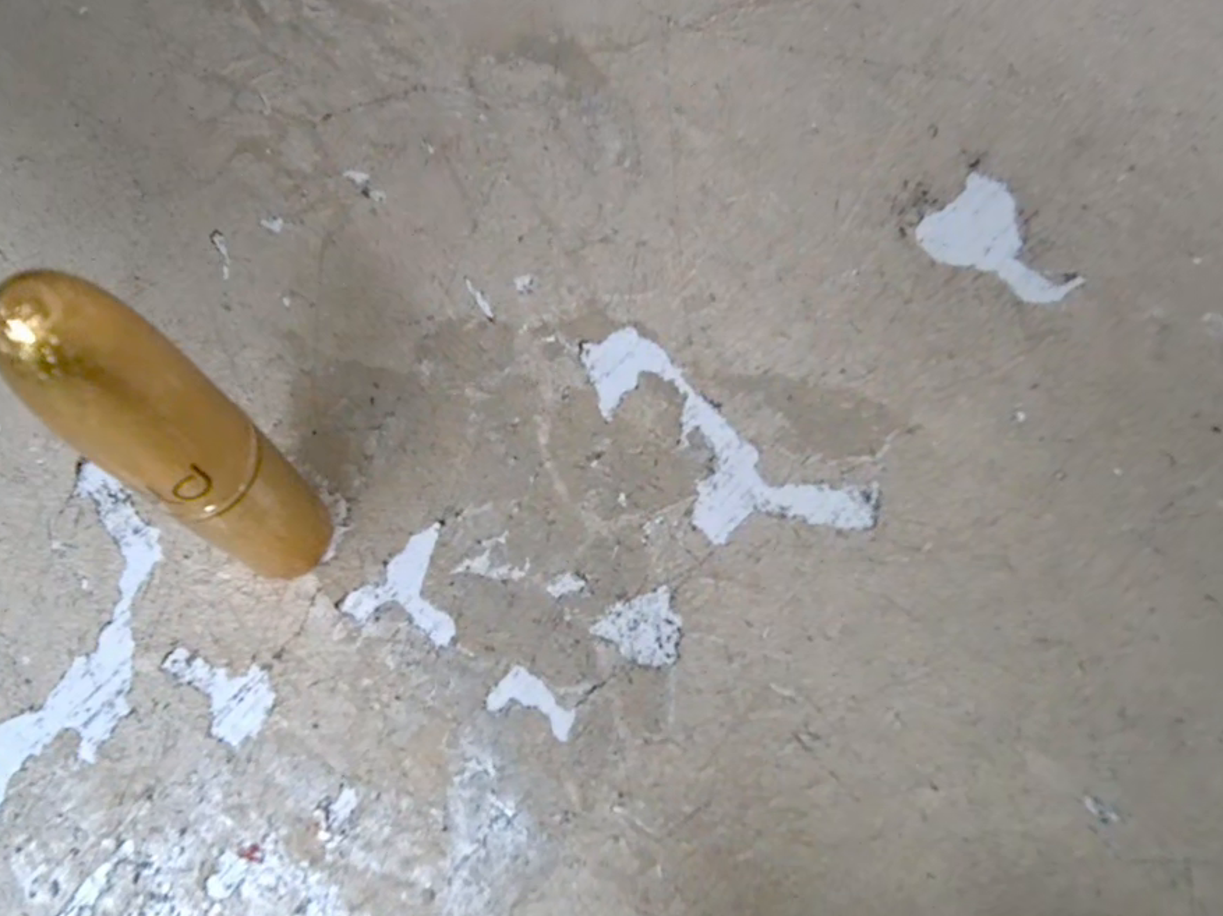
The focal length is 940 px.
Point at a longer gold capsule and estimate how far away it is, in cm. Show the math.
Location: (91, 368)
Edge pixels: (116, 475), (201, 372)
Size in pixels = √((201 - 116)² + (475 - 372)²) = 134 px
Physical size ≈ 1.8 cm
Distance = focal length · physical size / size in pixels = 940 · 1.8 / 134 = 12.6 cm
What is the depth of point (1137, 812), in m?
0.150
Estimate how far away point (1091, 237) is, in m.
0.180
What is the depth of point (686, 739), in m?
0.160
